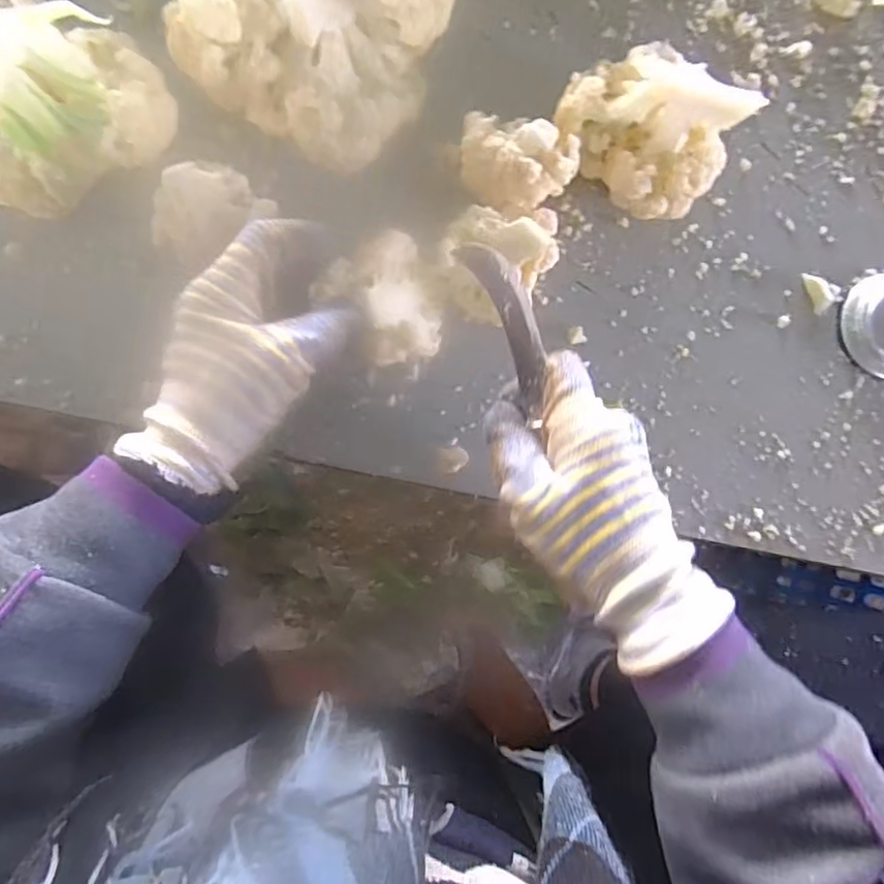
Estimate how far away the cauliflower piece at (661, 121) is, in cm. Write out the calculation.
Endpoints: (573, 74), (721, 174)
Actual size ≈ 9.6 cm
Apparent size = sqrt((721 - 573)^2 + (174 - 74)^2) = 179 px
Focal length ≈ 610 px
Depth = focal length * actual size / apparent size = 610 * 9.6 / 179 = 32.7 cm
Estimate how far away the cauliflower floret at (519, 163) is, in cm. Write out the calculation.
Endpoints: (458, 163), (579, 163)
Actual size ≈ 6.7 cm
Apparent size = 579 - 458 = 121 px
Depth = focal length * actual size / apparent size = 610 * 6.7 / 121 = 33.8 cm
